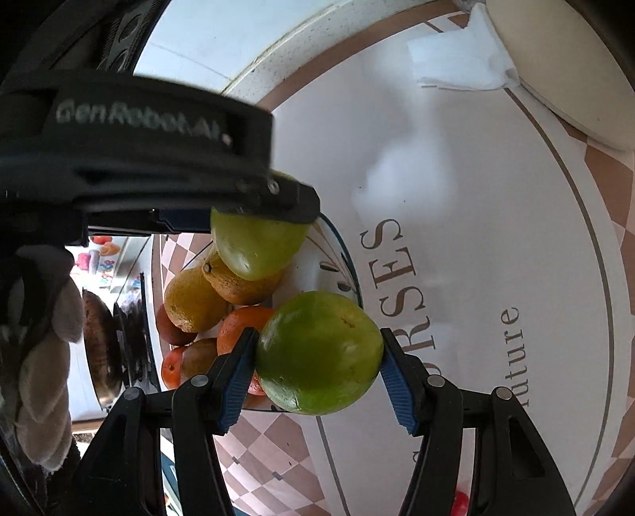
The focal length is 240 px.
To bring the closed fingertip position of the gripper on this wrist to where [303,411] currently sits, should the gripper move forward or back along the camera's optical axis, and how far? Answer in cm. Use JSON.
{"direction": "back", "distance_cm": 3.9}

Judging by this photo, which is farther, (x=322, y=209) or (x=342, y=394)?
(x=322, y=209)

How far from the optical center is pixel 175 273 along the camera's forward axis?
0.318 m

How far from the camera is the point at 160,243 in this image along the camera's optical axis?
0.369 metres

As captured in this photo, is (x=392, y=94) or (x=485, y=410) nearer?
(x=485, y=410)

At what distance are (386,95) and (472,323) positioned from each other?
164 mm

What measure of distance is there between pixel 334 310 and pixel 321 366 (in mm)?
21

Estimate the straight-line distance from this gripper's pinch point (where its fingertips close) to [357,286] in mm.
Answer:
41

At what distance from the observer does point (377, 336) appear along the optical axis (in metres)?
0.092

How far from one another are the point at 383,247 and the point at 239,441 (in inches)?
10.33

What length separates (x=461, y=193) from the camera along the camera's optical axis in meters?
0.117

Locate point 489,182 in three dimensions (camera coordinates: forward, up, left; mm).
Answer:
(106, 49, -97)

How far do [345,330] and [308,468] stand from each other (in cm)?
17.5

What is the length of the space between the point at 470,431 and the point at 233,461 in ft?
0.930

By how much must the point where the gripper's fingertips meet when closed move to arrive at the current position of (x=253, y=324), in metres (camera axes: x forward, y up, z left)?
(0.018, 0.003, 0.040)

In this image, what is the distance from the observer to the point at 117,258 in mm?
458

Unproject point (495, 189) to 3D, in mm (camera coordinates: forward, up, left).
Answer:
(104, 45, -100)

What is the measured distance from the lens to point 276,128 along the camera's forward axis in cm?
20.8

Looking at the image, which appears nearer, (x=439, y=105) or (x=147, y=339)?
(x=439, y=105)

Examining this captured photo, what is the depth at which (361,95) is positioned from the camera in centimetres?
15.5

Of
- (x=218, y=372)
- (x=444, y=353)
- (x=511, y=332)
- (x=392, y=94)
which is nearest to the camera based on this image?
(x=218, y=372)

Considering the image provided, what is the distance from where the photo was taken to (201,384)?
0.221ft

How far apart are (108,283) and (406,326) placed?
80.5 cm

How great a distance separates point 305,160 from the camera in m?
0.184

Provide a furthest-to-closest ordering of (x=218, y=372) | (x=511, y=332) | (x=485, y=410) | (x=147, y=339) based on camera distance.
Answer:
(x=147, y=339) → (x=511, y=332) → (x=218, y=372) → (x=485, y=410)

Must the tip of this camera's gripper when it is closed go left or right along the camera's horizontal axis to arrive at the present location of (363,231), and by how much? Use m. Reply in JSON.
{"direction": "right", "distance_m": 0.029}

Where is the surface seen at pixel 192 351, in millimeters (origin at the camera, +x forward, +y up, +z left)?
(181, -69, 104)
